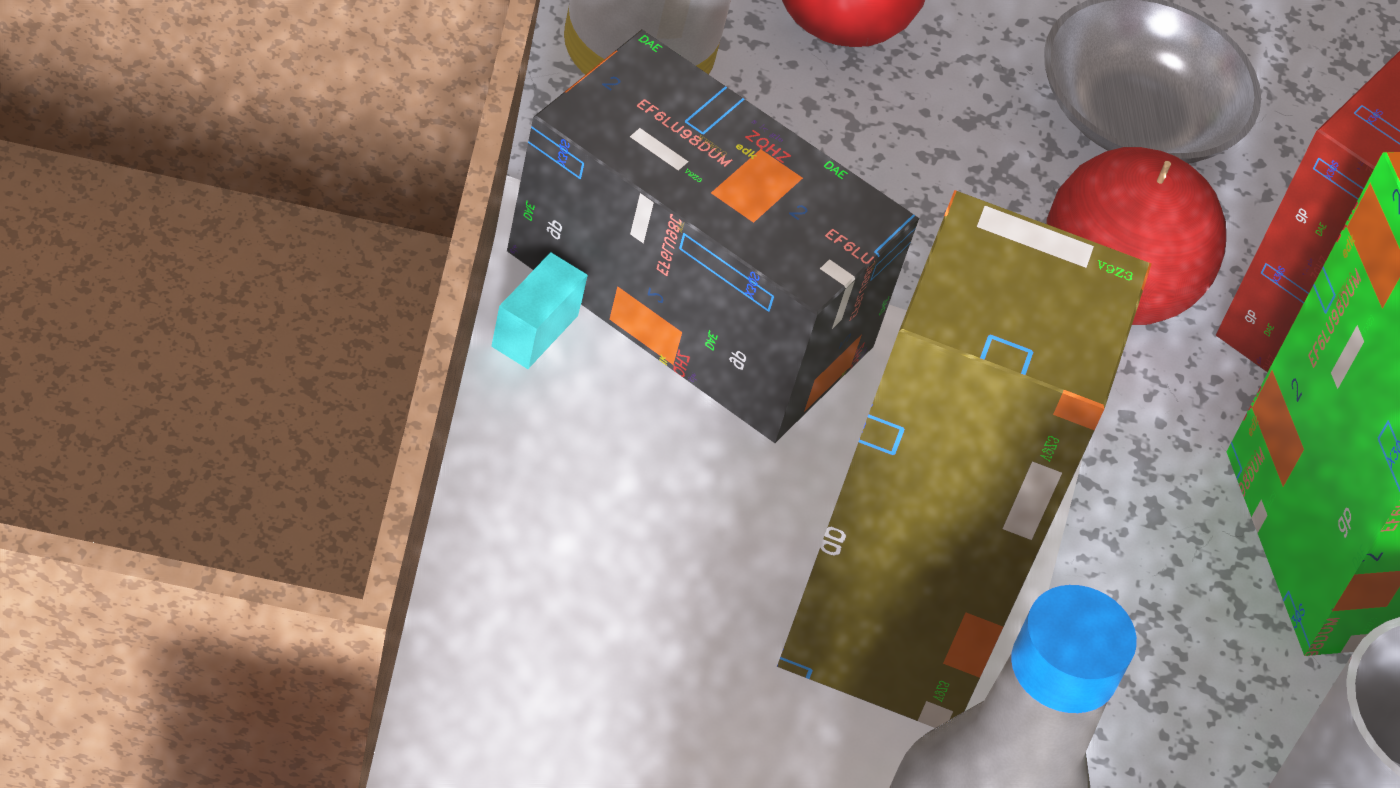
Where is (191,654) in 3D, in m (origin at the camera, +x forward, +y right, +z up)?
(0.862, -0.145, -0.074)

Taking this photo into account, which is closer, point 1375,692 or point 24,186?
point 1375,692

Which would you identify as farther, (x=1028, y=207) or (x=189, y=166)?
(x=1028, y=207)

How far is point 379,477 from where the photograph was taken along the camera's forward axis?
1077 mm

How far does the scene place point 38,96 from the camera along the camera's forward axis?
3.678ft

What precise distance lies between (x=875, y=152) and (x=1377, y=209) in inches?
9.97

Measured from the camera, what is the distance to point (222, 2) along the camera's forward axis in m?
1.071

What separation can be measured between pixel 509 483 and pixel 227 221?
0.504 ft

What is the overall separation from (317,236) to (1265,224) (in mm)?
390

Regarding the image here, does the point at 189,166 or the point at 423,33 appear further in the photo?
the point at 189,166

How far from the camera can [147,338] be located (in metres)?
1.097

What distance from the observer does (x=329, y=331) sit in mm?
1114

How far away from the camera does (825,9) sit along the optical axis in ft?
4.021

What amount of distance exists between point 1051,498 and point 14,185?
1.389 ft

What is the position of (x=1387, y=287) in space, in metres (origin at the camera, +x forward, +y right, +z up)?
(1.032, 0.235, 0.036)

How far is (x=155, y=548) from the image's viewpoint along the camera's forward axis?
3.419 feet

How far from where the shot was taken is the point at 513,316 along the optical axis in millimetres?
1108
